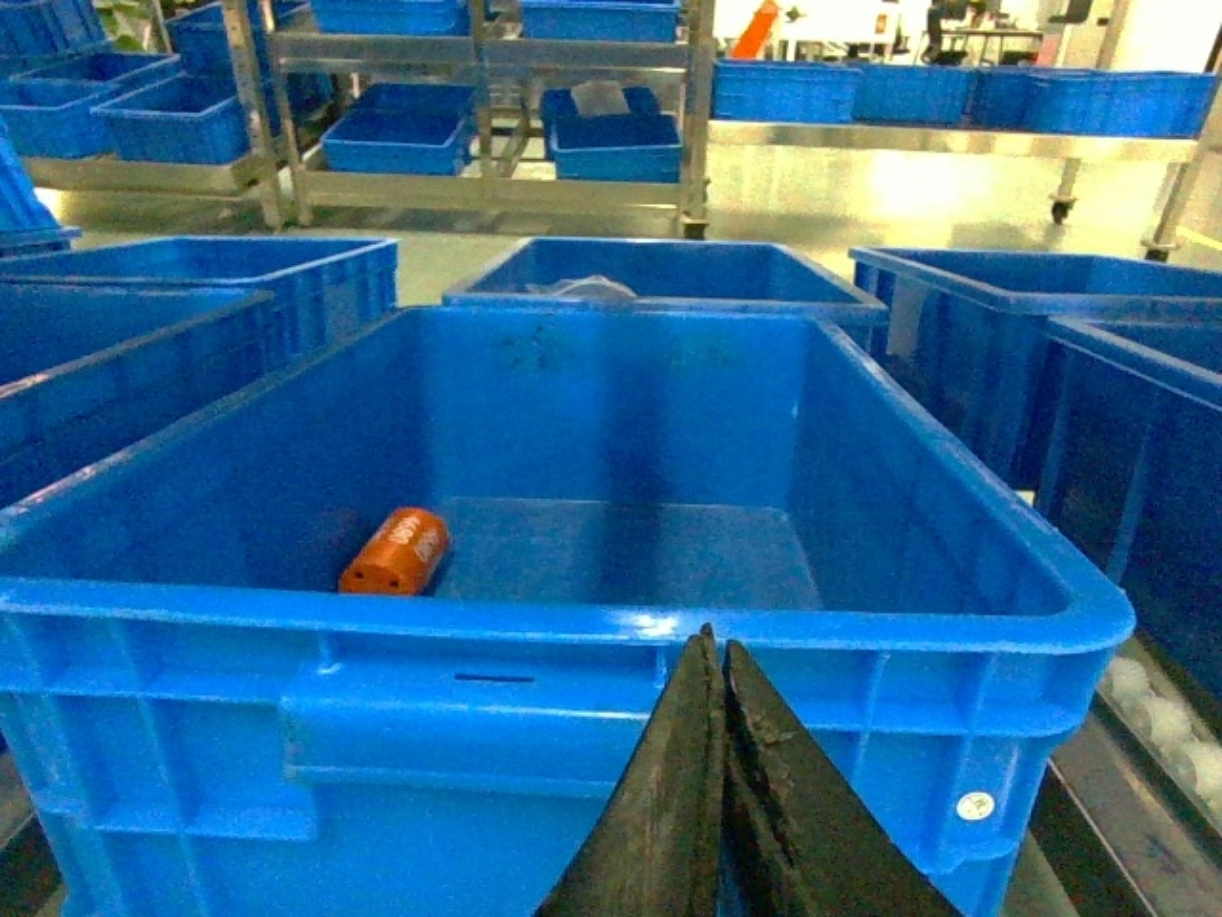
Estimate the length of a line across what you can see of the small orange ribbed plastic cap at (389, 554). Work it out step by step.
True size: about 4.8 cm
Edges: (369, 538), (428, 585)
Size in pixels = sqrt((428 - 369)^2 + (585 - 538)^2) = 75 px
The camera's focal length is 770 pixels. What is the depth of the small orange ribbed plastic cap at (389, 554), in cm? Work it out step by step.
Distance from the camera = focal length * true size / size in pixels = 770 * 4.8 / 75 = 49.3 cm
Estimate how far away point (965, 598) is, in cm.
26.8
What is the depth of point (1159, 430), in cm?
46.7
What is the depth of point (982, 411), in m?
0.66
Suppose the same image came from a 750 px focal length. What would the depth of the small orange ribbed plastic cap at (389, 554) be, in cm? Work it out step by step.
Distance from the camera = focal length * true size / size in pixels = 750 * 4.8 / 75 = 48.0 cm
